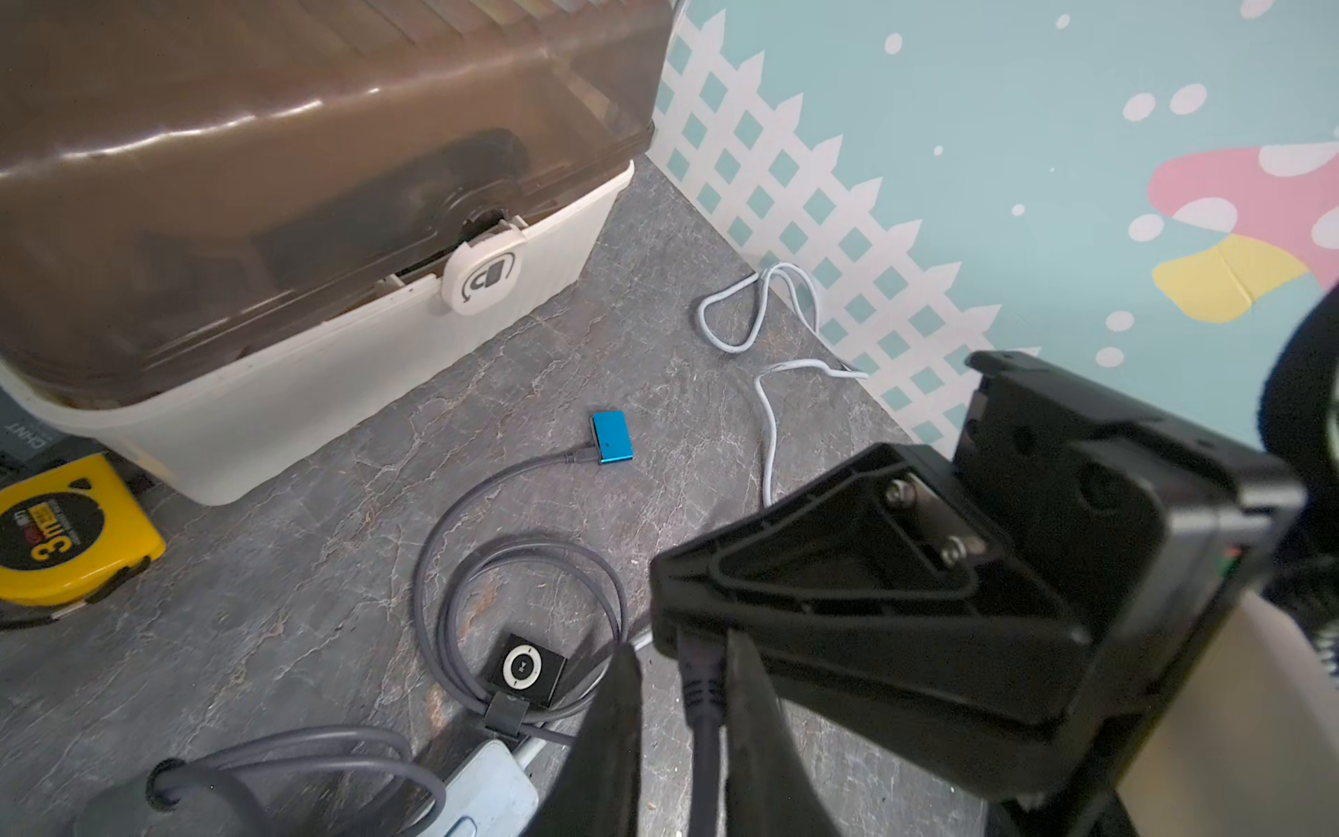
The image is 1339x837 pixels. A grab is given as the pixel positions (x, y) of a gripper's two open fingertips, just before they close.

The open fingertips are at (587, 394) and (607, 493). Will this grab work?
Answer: Yes

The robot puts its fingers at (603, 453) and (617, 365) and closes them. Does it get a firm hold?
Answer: No

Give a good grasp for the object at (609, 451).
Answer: [[595, 406], [608, 479]]

